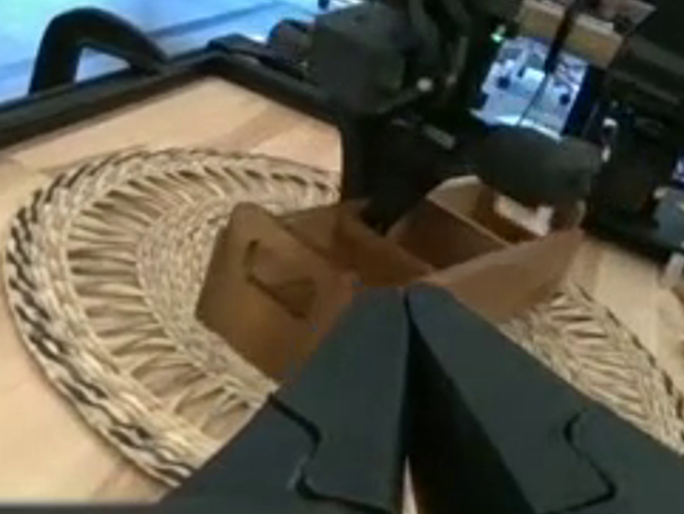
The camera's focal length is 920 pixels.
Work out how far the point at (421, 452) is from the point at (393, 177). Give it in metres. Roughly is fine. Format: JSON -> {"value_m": 0.39}
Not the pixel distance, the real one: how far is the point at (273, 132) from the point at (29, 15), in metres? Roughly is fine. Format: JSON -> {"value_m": 3.07}
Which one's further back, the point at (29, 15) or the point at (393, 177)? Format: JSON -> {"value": "point at (29, 15)"}
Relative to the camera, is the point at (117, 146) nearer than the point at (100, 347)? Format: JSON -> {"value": false}
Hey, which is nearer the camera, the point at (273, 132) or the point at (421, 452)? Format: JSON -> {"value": "point at (421, 452)"}
